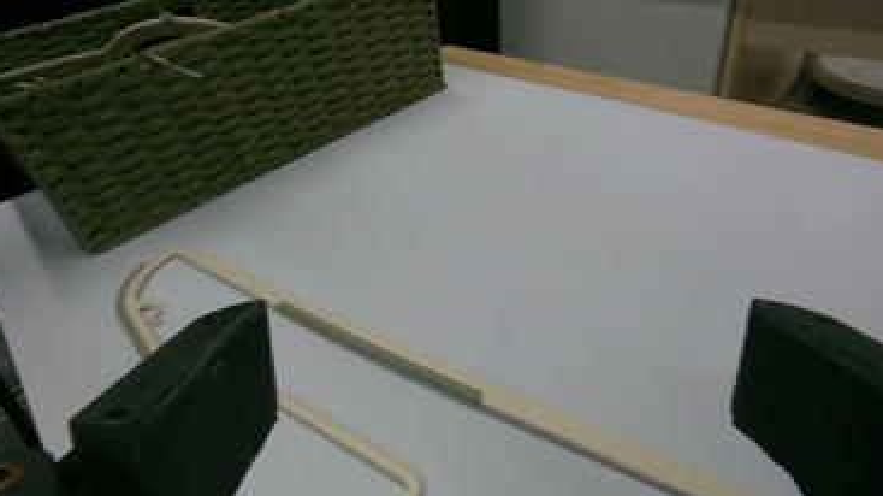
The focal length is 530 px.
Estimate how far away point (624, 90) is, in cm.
54.0
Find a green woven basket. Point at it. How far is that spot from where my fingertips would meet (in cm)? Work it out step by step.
Where the fingertips would meet: pixel (497, 319), depth ≈ 11.2 cm
Green woven basket: pixel (133, 138), depth ≈ 38.3 cm
Ahead = object depth − fingertip depth = 38.3 − 11.2 = 27.1 cm
Right of the fingertips ≈ -24.7 cm
Down from the fingertips ≈ -11.7 cm
Straight-line distance = √(ahead² + right² + down²) = √(27.1² + (-24.7)² + (-11.7)²) = 38.5 cm
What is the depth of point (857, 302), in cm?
26.7
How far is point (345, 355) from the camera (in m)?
0.288
